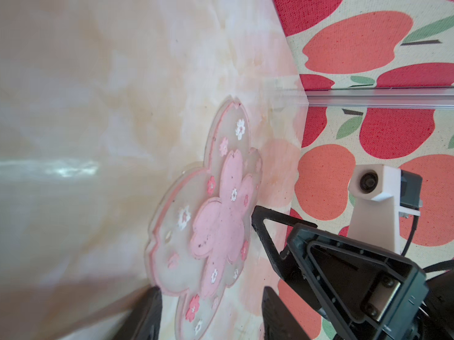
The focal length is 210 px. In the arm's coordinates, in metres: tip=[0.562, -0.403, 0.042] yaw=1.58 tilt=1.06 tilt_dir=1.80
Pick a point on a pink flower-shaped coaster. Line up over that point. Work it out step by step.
Pink flower-shaped coaster: pixel (200, 225)
Spot straight below the gripper: (169, 278)
Error right in the picture ≈ 0.028 m
Error up in the picture ≈ 0.016 m
Picture right, in the arm's axes = (cos(yaw), sin(yaw)) = (cos(1.58), sin(1.58)) = (-0.009, 1.000)
Picture up, in the arm's axes = (-sin(yaw), cos(yaw)) = (-1.000, -0.009)
Move = error right × picture right + error up × picture up = 0.028 × (-0.009, 1.000) + 0.016 × (-1.000, -0.009) = (-0.016, 0.028) m
New position = tip + move = (0.562, -0.403) + (-0.016, 0.028) = (0.546, -0.375) m
Distance to move = √((-0.016)² + 0.028²) = 0.032 m
Already lined up (within 0.02 m)? 0.032 ≥ 0.02, so no
